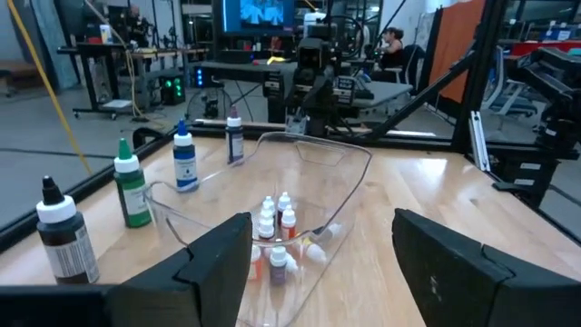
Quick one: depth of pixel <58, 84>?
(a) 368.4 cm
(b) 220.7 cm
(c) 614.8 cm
a
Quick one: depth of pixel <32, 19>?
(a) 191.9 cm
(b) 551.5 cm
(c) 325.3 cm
c
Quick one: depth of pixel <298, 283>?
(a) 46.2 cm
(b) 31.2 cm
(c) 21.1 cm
b
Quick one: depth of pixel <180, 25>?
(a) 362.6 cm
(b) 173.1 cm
a
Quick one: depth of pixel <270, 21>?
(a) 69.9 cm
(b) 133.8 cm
b
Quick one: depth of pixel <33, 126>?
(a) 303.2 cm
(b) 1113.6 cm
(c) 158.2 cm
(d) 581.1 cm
a
